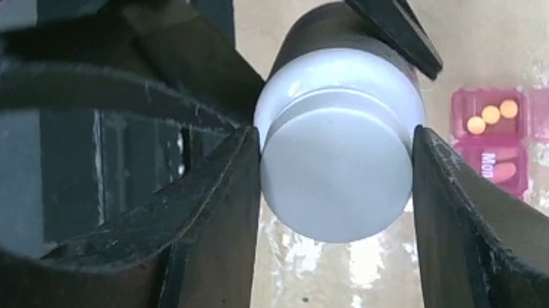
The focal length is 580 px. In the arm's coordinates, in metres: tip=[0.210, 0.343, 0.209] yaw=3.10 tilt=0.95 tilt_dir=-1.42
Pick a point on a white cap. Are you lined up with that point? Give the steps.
White cap: at (335, 157)
Where the gripper would land if lowered straight down: (337, 139)
Offset right in the image ≈ 0.001 m
Offset up in the image ≈ -0.004 m
Image right, in the arm's axes = (cos(yaw), sin(yaw)) = (cos(3.10), sin(3.10)) = (-0.999, 0.042)
Image up, in the arm's axes = (-sin(yaw), cos(yaw)) = (-0.042, -0.999)
Move = offset right × image right + offset up × image up = 0.001 × (-0.999, 0.042) + (-0.004) × (-0.042, -0.999) = (-0.001, 0.004) m
Goal = tip + move = (0.210, 0.343) + (-0.001, 0.004) = (0.209, 0.347) m
Length of the move = √((-0.001)² + 0.004²) = 0.004 m
Lined up (within 0.02 m)? 0.004 < 0.02, so yes
